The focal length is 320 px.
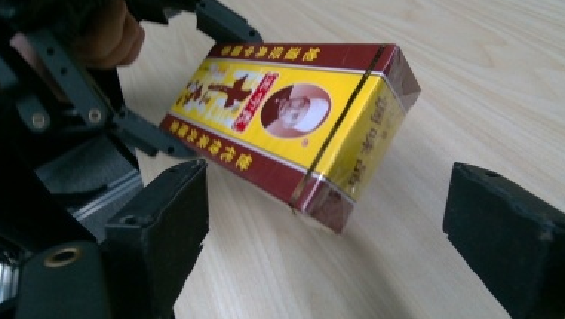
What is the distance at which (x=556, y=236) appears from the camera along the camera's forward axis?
2.30 inches

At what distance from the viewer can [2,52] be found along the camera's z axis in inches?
5.62

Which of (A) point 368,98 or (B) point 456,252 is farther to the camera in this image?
(B) point 456,252

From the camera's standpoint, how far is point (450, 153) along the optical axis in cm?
17.2

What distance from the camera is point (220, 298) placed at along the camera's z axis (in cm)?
17.0

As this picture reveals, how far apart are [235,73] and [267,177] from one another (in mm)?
66

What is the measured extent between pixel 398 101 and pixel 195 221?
0.074 meters

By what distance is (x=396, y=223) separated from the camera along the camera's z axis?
161mm

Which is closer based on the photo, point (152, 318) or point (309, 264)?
point (152, 318)

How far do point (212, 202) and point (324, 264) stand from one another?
0.274 feet

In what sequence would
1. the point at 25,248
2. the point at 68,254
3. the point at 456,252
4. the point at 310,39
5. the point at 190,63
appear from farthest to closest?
the point at 25,248 > the point at 190,63 > the point at 310,39 > the point at 456,252 > the point at 68,254

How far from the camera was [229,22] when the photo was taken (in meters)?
0.160

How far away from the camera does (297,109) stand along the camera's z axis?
111 mm

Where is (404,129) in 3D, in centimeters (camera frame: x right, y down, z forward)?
(7.3, -1.8, 19.1)

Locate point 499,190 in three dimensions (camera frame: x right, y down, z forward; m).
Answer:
(0.051, 0.007, 0.074)

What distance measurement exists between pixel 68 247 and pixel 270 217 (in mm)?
129

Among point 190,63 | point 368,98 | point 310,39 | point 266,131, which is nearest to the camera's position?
point 368,98

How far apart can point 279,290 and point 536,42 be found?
0.216 metres

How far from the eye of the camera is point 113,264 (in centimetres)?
6.4

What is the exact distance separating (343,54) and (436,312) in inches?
4.44

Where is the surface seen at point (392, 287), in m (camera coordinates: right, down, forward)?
(0.050, 0.058, 0.145)

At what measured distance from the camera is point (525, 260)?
0.065 metres
